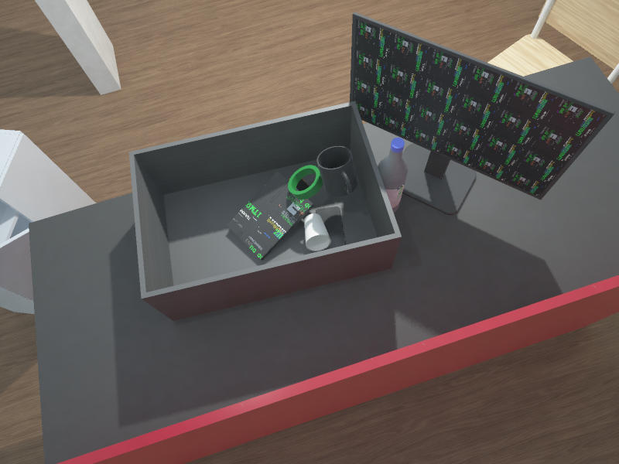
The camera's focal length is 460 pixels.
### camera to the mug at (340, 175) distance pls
1.1 m

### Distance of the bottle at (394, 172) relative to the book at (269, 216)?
0.4 m

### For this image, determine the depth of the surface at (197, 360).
1.2 m

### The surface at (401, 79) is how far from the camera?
1.1 m

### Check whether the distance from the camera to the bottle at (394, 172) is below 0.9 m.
no

